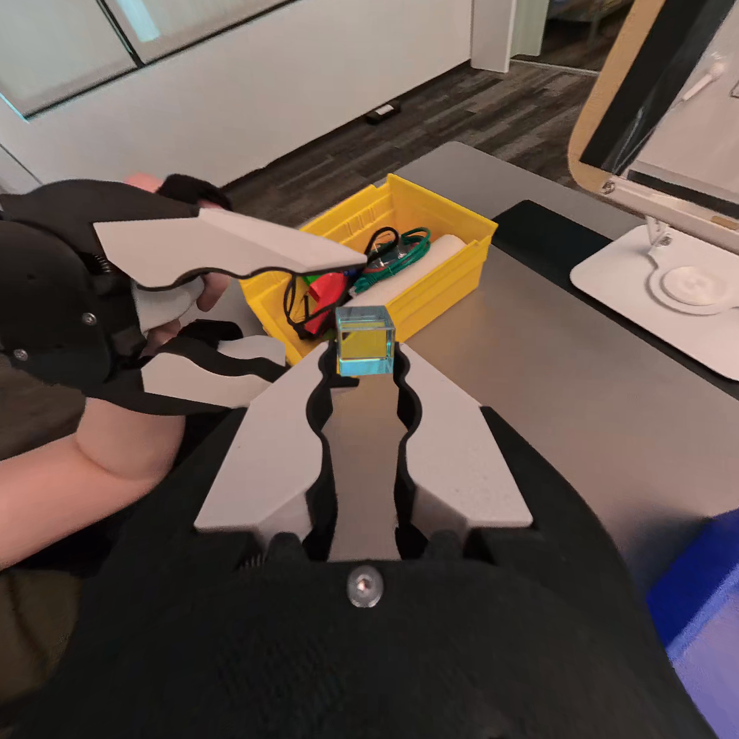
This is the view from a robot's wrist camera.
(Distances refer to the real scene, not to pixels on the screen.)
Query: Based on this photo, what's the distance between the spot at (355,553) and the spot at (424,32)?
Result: 3.533 m
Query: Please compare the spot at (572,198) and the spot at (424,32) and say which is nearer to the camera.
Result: the spot at (572,198)
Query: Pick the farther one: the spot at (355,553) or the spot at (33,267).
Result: the spot at (355,553)
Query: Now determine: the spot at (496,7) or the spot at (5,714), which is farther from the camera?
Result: the spot at (496,7)
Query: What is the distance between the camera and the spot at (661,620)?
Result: 0.203 m
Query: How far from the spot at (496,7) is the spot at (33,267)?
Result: 3.623 m
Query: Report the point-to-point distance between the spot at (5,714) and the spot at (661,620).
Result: 0.494 m
